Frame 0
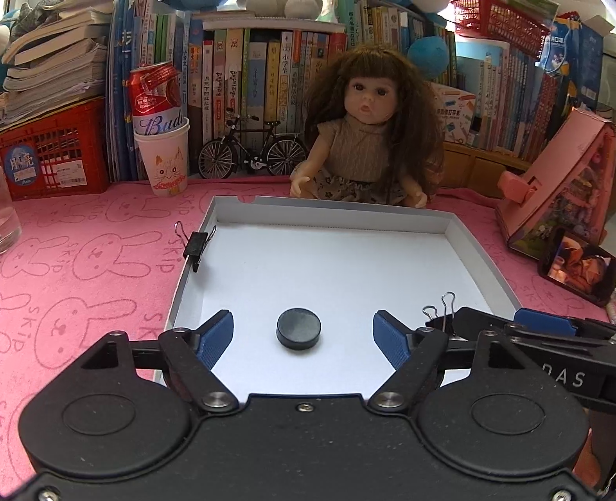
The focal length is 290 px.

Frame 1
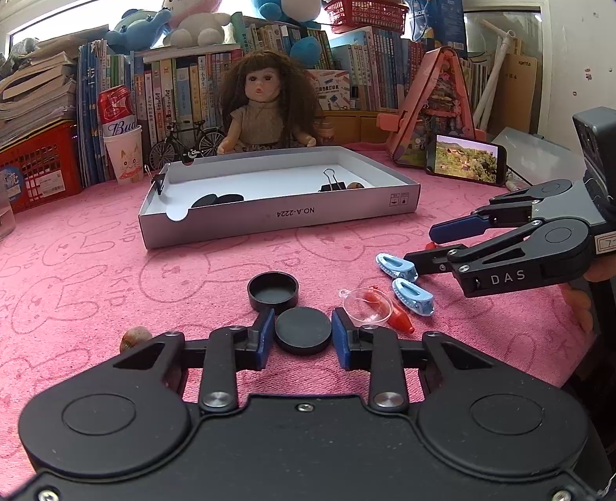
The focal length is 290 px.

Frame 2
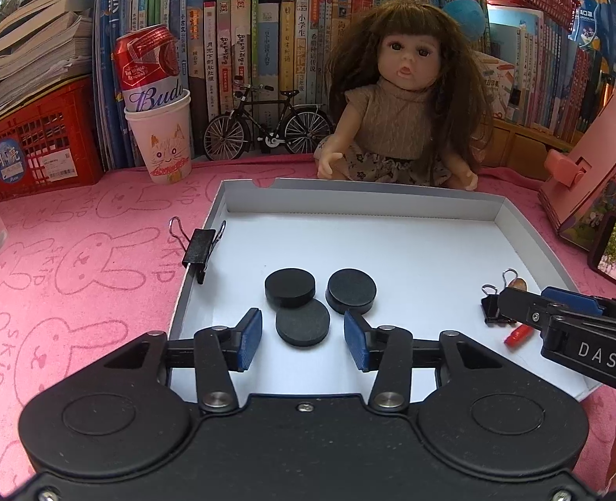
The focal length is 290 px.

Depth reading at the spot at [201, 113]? 345 mm, roughly.
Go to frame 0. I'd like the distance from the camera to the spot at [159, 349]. 84 mm.
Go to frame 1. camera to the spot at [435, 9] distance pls Approximately 572 mm.
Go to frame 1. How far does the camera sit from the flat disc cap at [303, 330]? Depth: 166 mm.
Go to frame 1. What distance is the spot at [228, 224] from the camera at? 267 mm.
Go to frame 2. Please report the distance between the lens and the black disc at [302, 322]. About 176 mm from the camera.
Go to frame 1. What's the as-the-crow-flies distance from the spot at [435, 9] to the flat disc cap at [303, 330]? About 931 mm.
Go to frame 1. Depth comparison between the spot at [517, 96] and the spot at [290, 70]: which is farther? The spot at [517, 96] lies farther out.
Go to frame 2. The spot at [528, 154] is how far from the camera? 384 mm, roughly.
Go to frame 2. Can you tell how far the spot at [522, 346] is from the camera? It's about 173 mm away.
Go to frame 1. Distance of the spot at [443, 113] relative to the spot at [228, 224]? 470 mm or so.
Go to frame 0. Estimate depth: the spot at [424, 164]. The spot at [424, 164] sits about 370 mm away.
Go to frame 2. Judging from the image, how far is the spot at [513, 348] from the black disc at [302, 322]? About 163 mm.
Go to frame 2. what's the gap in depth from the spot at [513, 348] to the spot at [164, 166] 127 mm, approximately.
